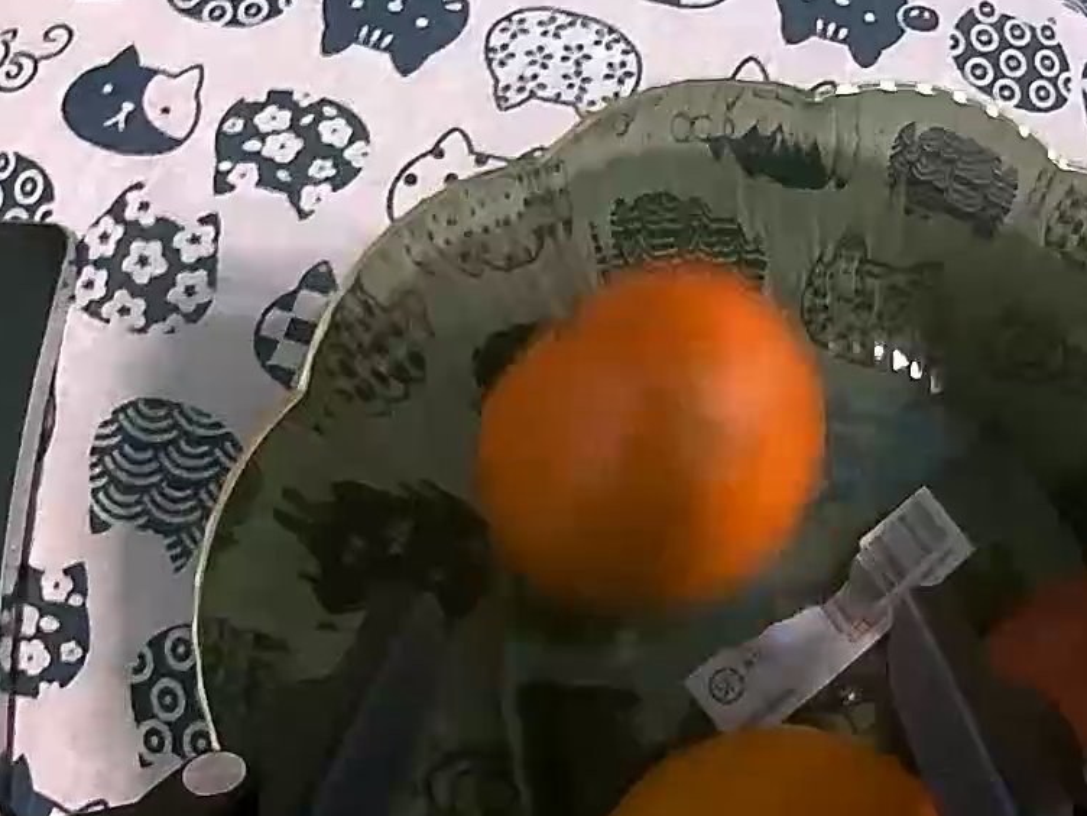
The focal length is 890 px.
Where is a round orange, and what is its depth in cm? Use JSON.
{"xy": [654, 436], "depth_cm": 13.5}
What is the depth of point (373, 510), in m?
0.178
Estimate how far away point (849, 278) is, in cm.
21.8
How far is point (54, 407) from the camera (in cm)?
16.7
